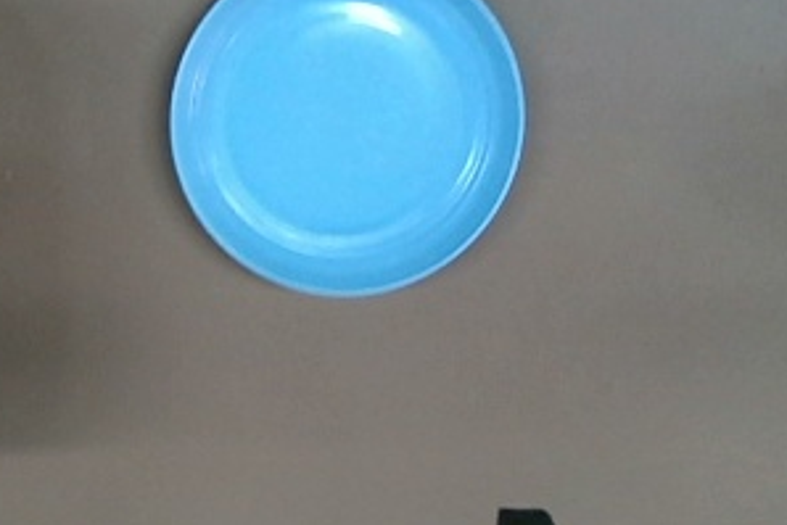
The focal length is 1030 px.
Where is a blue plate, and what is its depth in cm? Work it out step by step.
Position in the image: (347, 120)
Endpoints: (172, 118), (524, 118)
Apparent size = 524 - 172 = 352 px
Real size ≈ 19.8 cm
Distance = focal length · real size / apparent size = 1030 · 19.8 / 352 = 57.9 cm
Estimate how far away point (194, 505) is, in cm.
62.8
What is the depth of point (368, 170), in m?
0.593
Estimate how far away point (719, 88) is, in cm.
60.7
